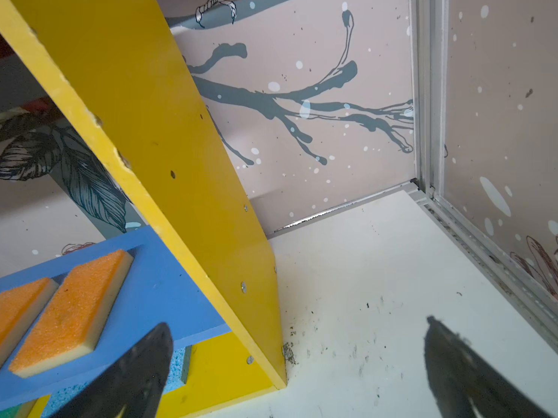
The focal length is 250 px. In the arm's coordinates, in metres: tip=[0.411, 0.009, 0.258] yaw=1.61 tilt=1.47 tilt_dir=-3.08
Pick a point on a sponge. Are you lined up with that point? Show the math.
Sponge: pixel (63, 337)
Where the gripper would land if lowered vertically: below the picture
Error right in the picture ≈ -0.249 m
Error up in the picture ≈ 0.080 m
Picture right, in the arm's axes = (cos(yaw), sin(yaw)) = (cos(1.61), sin(1.61)) = (-0.039, 0.999)
Picture up, in the arm's axes = (-sin(yaw), cos(yaw)) = (-0.999, -0.039)
Move = error right · picture right + error up · picture up = -0.249 · (-0.039, 0.999) + 0.080 · (-0.999, -0.039) = (-0.070, -0.252) m
Goal = tip + move = (0.411, 0.009) + (-0.070, -0.252) = (0.341, -0.243) m
Distance to move = √((-0.070)² + (-0.252)²) = 0.262 m
Lined up (within 0.02 m)? 0.262 ≥ 0.02, so no
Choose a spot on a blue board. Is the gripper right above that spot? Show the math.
Blue board: pixel (158, 296)
Where the gripper would land if lowered vertically: below the picture
Error right in the picture ≈ -0.177 m
Error up in the picture ≈ 0.119 m
Picture right, in the arm's axes = (cos(yaw), sin(yaw)) = (cos(1.61), sin(1.61)) = (-0.039, 0.999)
Picture up, in the arm's axes = (-sin(yaw), cos(yaw)) = (-0.999, -0.039)
Move = error right · picture right + error up · picture up = -0.177 · (-0.039, 0.999) + 0.119 · (-0.999, -0.039) = (-0.112, -0.181) m
Goal = tip + move = (0.411, 0.009) + (-0.112, -0.181) = (0.299, -0.172) m
Distance to move = √((-0.112)² + (-0.181)²) = 0.213 m
Lined up (within 0.02 m)? 0.213 ≥ 0.02, so no
